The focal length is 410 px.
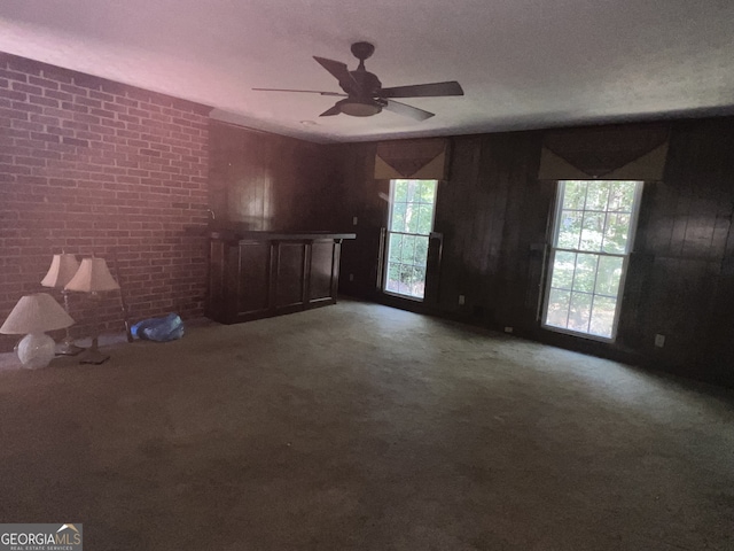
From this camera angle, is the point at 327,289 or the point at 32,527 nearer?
the point at 32,527

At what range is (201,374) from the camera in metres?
3.26

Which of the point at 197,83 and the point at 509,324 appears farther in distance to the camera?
the point at 509,324

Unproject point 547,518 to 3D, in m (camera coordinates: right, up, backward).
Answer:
(0.86, -1.15, -1.93)

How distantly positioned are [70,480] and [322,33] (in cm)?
275

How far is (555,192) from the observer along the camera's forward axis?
15.2 feet

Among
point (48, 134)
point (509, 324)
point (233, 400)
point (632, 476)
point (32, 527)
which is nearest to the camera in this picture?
point (32, 527)

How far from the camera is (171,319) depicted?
4098 mm

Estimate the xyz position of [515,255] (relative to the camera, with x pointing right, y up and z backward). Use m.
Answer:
(1.81, 0.24, -4.98)

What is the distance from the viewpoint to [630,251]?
4.23 metres

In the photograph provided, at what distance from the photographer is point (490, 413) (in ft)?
9.66

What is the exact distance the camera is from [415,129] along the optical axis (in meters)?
5.12

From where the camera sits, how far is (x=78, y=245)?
382cm

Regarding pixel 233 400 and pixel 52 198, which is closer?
pixel 233 400

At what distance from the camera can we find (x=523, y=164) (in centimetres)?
485

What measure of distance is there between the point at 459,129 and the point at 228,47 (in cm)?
301

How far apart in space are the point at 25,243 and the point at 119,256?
75 centimetres

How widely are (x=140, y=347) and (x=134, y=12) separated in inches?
107

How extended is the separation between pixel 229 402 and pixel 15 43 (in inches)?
120

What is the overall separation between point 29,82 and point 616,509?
199 inches

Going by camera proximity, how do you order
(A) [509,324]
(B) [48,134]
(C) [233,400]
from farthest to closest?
(A) [509,324] → (B) [48,134] → (C) [233,400]

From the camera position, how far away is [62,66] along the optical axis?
3.48 meters

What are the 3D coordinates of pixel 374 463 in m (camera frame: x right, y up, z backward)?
(0.04, -1.04, -2.27)
